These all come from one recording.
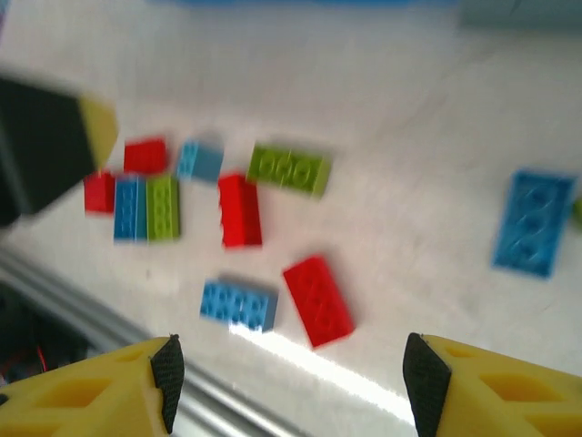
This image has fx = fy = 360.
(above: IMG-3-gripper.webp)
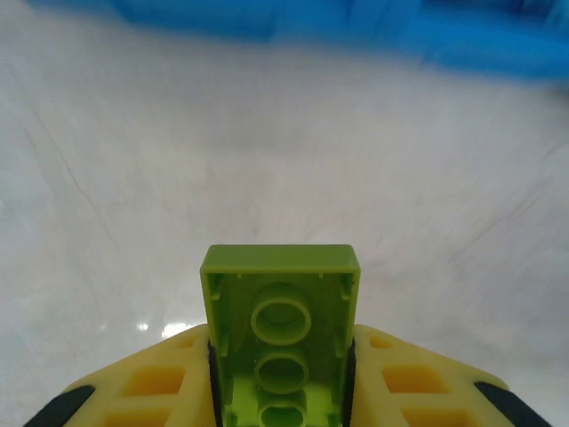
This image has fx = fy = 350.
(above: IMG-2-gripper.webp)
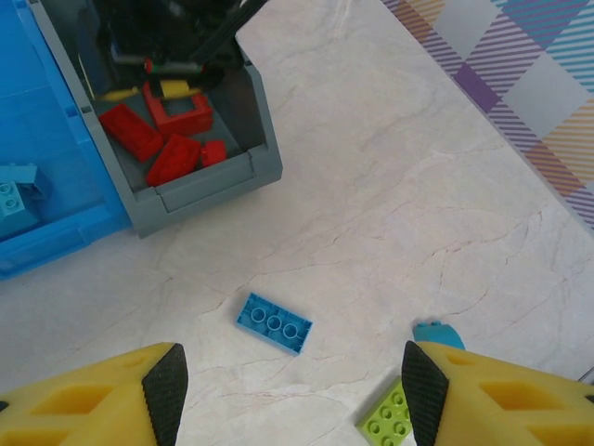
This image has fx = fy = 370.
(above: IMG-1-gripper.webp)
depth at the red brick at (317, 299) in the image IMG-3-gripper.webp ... 10.6 inches.
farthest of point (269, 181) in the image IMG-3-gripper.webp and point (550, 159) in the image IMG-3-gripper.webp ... Point (269, 181) in the image IMG-3-gripper.webp.
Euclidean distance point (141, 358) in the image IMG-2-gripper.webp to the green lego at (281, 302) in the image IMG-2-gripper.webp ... 1.2 inches.
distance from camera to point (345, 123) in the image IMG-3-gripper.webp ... 11.5 inches.
